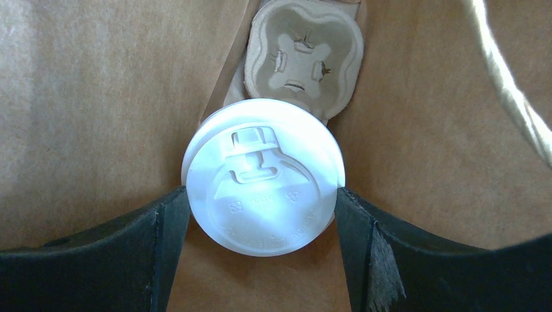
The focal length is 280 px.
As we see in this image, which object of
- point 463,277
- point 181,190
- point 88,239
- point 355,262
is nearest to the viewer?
point 463,277

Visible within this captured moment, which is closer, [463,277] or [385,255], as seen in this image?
[463,277]

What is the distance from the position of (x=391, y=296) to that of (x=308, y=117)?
0.08 metres

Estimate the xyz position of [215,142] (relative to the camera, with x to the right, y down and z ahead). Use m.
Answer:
(-0.028, -0.007, 0.129)

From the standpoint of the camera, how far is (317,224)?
0.15 meters

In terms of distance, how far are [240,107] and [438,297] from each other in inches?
3.98

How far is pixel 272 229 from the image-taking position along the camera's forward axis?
14.7 centimetres

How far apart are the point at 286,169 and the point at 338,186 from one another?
2.8 cm

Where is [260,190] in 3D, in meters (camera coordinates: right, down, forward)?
(-0.008, 0.015, 0.138)

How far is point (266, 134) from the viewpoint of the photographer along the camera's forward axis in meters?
0.13

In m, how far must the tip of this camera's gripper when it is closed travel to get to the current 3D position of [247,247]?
0.03

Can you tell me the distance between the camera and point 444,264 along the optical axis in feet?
0.18

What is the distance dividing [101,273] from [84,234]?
0.02 metres

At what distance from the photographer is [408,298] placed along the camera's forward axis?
0.07 meters

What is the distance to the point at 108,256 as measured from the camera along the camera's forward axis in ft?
0.24

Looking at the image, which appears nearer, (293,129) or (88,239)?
(88,239)

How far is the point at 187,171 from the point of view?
0.450 feet

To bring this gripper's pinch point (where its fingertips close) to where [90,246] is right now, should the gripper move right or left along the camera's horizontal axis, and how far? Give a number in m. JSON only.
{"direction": "left", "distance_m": 0.037}

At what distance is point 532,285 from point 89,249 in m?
0.09

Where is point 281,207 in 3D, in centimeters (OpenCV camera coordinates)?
(0.3, 2.5, 14.2)

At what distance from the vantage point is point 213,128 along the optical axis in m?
0.13

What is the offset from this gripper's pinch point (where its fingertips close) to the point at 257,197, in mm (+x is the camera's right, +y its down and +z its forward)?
(-2, 1, -10)

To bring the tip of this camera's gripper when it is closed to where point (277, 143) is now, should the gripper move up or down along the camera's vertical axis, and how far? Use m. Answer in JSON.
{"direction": "up", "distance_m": 0.024}

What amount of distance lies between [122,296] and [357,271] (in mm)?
82

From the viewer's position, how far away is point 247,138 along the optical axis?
0.13 meters

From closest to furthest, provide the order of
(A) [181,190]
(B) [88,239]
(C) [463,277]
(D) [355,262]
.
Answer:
(C) [463,277] → (B) [88,239] → (D) [355,262] → (A) [181,190]

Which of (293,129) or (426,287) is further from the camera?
(293,129)
